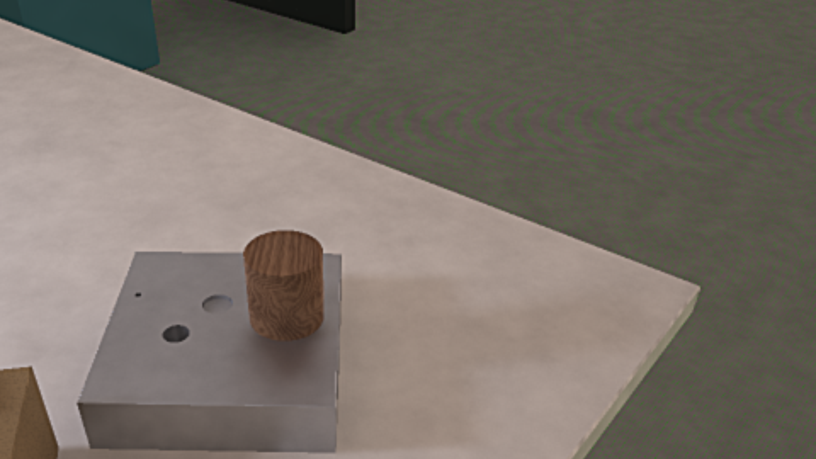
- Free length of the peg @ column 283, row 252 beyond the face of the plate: 5 centimetres
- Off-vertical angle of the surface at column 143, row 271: 90 degrees
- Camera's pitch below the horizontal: 33 degrees
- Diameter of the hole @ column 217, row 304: 2 centimetres
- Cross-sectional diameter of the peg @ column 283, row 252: 5 centimetres
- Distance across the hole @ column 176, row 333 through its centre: 2 centimetres
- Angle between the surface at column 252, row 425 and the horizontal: 90 degrees
